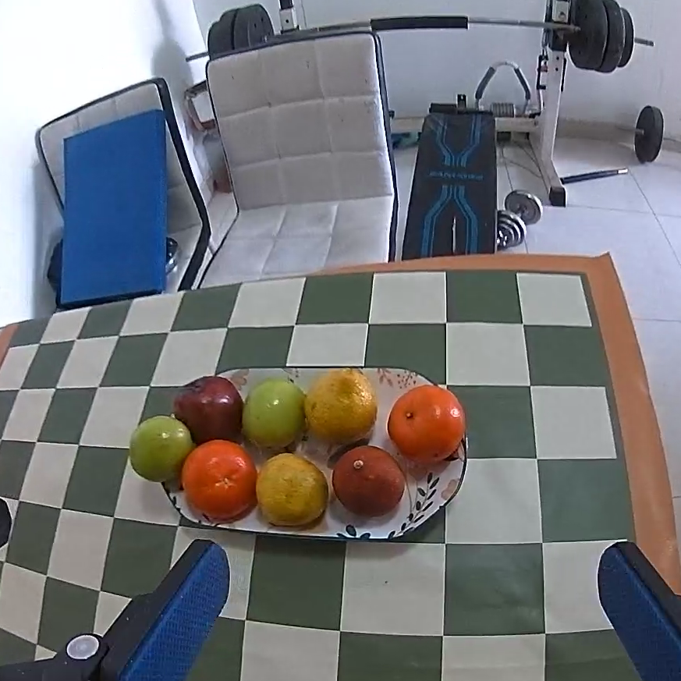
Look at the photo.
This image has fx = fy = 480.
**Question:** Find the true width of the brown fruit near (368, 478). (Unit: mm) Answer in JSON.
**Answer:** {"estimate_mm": 56}

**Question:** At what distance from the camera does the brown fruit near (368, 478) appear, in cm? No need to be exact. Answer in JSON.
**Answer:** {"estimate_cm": 34}

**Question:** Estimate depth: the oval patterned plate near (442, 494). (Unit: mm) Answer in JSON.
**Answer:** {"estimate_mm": 368}

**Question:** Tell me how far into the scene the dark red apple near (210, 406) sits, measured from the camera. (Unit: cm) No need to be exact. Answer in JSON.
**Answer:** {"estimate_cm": 37}

